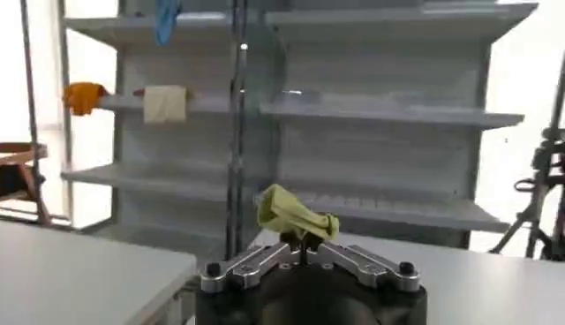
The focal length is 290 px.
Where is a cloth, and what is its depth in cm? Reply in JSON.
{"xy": [83, 94], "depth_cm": 128.2}
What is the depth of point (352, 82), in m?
1.394
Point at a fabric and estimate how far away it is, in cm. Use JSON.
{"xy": [163, 97], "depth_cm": 119.8}
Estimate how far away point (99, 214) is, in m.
2.056
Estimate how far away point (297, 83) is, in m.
1.452
